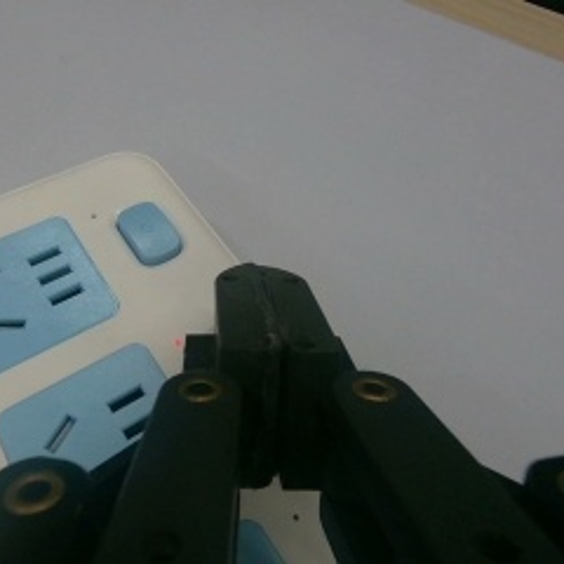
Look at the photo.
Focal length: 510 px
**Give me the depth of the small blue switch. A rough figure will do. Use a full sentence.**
From the viewpoint of this photo, the small blue switch is 5 in away.

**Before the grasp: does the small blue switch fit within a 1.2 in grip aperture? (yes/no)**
Yes

